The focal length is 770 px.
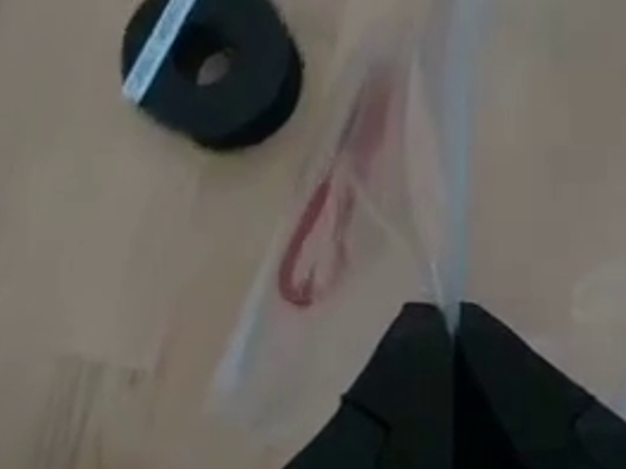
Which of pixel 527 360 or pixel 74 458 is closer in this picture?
pixel 527 360

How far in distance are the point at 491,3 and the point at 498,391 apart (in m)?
0.270

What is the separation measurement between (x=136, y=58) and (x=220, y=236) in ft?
0.261

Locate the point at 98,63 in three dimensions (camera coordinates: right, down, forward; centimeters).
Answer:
(-9.4, -7.6, 34.7)

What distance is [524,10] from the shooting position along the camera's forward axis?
1.027ft

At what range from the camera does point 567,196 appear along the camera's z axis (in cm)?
30.5

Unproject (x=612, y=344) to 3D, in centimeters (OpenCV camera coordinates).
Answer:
(11.9, 4.3, 29.6)

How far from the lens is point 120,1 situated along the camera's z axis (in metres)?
0.349

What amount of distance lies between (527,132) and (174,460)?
197 millimetres

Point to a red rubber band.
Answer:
(327,229)

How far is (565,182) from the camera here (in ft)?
1.002

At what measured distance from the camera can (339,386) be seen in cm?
31.4

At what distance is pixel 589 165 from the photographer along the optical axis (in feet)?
0.998

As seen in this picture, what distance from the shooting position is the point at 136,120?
1.120ft

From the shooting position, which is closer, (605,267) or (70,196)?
(605,267)

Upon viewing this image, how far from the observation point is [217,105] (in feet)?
0.984

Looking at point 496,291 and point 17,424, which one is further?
point 17,424

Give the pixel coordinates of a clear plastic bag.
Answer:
(572, 122)

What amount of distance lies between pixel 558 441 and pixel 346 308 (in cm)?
25.1
